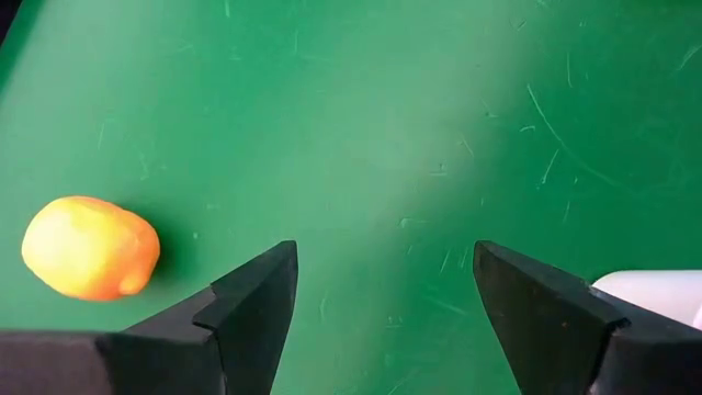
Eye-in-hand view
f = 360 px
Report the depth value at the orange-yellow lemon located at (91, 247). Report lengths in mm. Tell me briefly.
The orange-yellow lemon located at (91, 247) is at a depth of 178 millimetres.

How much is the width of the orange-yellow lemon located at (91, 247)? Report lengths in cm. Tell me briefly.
The real-world width of the orange-yellow lemon located at (91, 247) is close to 6.8 centimetres.

